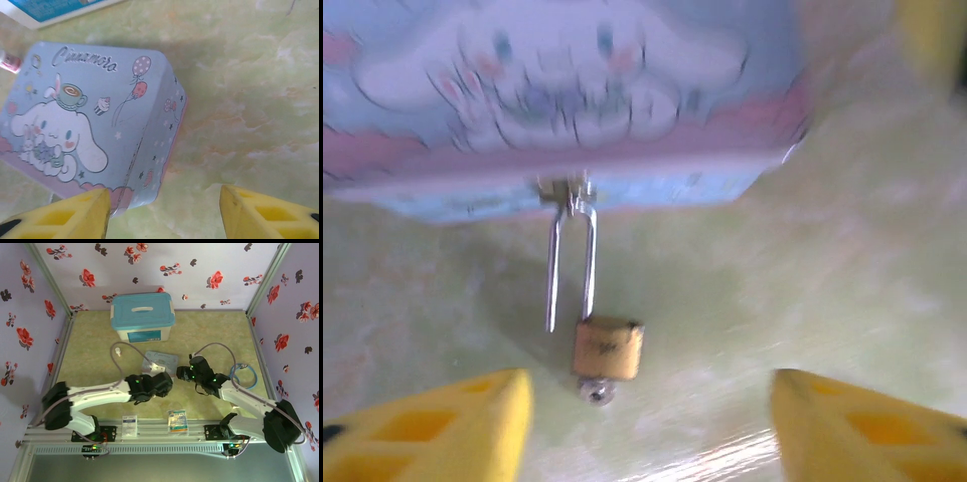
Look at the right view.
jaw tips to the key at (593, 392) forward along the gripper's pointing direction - 60 millimetres
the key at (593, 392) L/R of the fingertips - left
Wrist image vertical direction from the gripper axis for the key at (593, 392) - down
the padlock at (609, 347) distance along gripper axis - 61 millimetres
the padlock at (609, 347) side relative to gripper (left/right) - left
